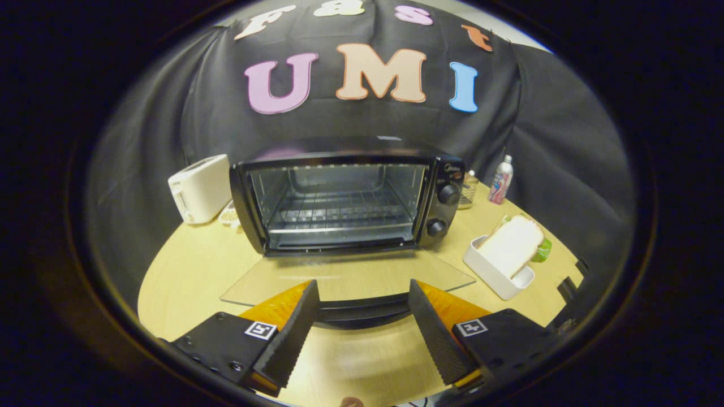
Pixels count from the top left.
[request] Work out which of the surface at 443,240 and the surface at 248,232 is closer to the camera.
[reply] The surface at 248,232 is closer.
[request] Is the distance from the camera to the surface at 249,181 smaller than the distance from the camera to the surface at 479,120? Reply YES or NO.
[reply] YES
[request] I need to know which is nearer the camera, the surface at 524,198 or the surface at 241,177.
[reply] The surface at 241,177 is nearer the lens.
[request] what is distance of the surface at 225,181 to the camera
Use metres.
[reply] The depth is 0.409 meters.
